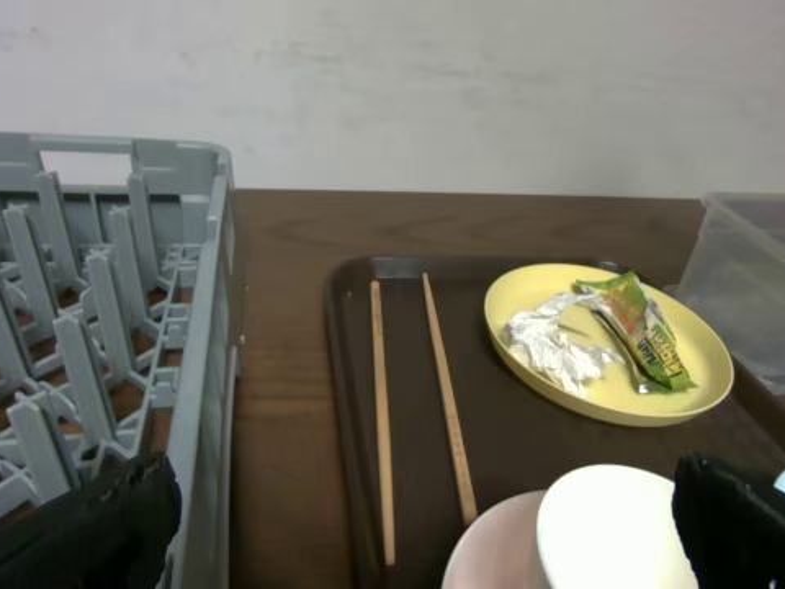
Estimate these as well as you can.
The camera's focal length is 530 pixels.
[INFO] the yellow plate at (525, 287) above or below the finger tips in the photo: Above.
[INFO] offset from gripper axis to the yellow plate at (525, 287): Right: 8.8 centimetres, then down: 12.3 centimetres.
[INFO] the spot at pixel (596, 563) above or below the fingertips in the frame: Below.
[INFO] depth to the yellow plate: 45.8 centimetres.
